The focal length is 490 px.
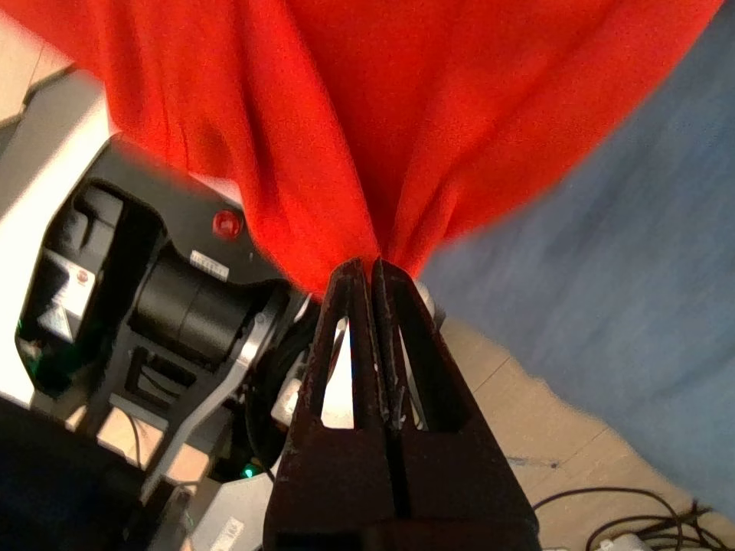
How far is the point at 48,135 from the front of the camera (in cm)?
41.4

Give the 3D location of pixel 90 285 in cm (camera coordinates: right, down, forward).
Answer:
(-30.0, 1.1, 50.1)

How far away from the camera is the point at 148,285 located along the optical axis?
49.7 centimetres

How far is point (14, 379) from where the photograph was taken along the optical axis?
519mm

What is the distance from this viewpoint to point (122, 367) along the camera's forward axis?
20.29 inches

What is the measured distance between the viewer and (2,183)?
1.407ft

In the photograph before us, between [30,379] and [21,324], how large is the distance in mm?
68

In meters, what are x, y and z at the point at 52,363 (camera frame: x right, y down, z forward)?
(-0.367, 0.102, 0.534)

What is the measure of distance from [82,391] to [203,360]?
17.5 centimetres

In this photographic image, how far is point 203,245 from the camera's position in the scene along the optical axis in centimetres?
44.7

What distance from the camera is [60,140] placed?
1.353 ft

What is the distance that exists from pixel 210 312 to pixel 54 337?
0.20 meters

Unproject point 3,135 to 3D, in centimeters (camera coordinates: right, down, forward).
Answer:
(-35.3, -13.7, 44.0)

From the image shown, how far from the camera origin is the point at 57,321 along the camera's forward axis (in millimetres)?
515

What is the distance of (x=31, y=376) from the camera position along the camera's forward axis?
0.52 meters
